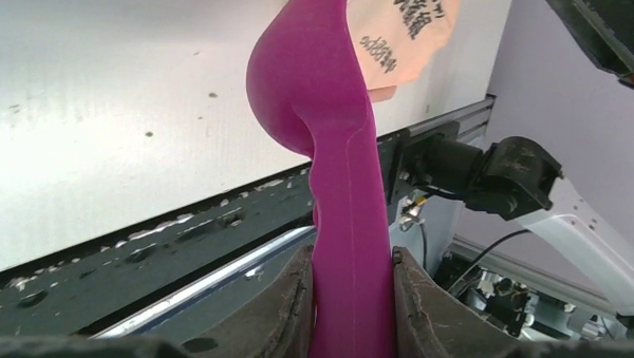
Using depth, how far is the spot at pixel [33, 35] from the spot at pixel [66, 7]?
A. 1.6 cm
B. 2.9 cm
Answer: A. 1.6 cm
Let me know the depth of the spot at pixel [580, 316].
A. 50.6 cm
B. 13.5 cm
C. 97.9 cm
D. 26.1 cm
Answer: C. 97.9 cm
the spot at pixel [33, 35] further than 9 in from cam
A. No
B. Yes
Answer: A. No
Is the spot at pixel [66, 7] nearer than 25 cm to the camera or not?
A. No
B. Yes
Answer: B. Yes
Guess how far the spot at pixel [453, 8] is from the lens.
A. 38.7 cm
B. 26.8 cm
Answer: A. 38.7 cm
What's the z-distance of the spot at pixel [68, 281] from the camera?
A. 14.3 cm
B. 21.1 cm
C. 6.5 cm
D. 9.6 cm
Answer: B. 21.1 cm
